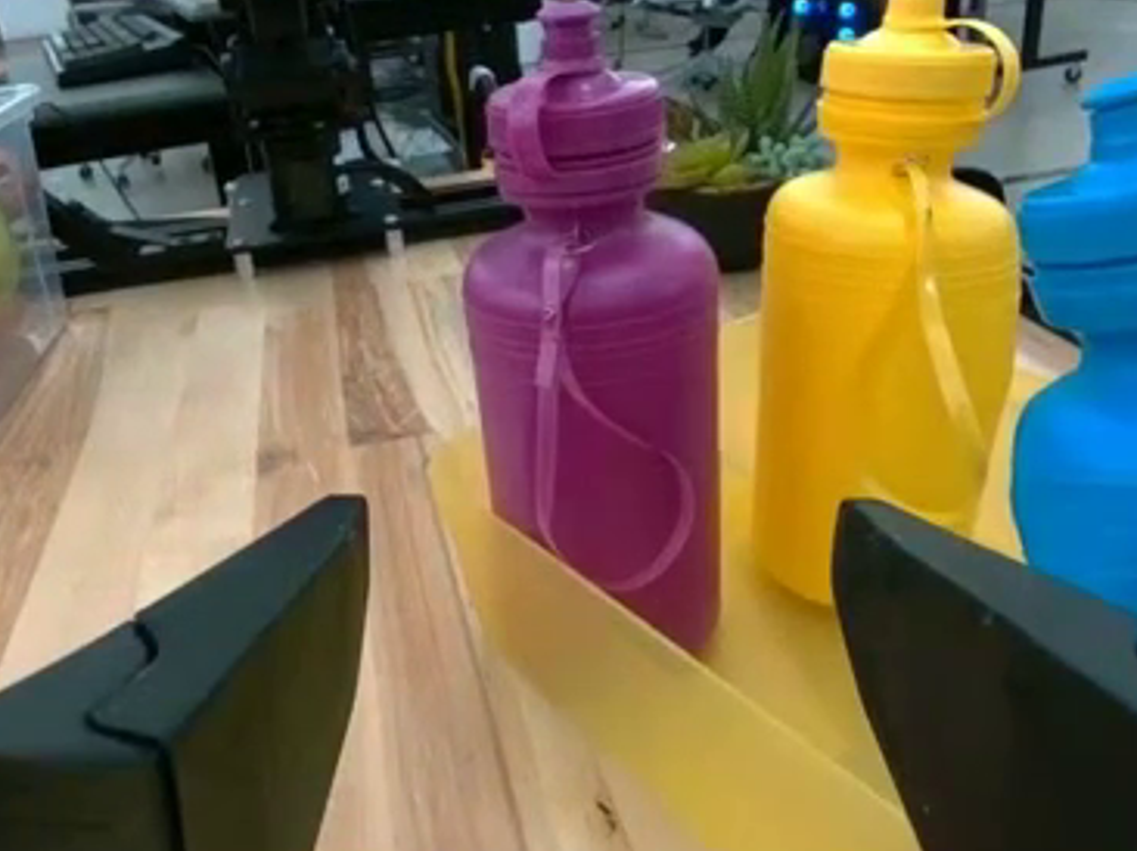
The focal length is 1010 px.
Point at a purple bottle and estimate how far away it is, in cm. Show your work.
Pixel: (591, 284)
Edge pixels: (471, 326), (716, 323)
Size in pixels = √((716 − 471)² + (326 − 323)²) = 245 px
Actual size ≈ 6.8 cm
Distance from the camera = focal length × actual size ÷ size in pixels = 1010 × 6.8 ÷ 245 = 28.0 cm
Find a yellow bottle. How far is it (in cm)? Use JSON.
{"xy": [890, 256], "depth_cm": 28.1}
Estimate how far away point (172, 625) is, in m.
0.074
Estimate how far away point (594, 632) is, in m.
0.270
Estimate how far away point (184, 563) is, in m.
0.407
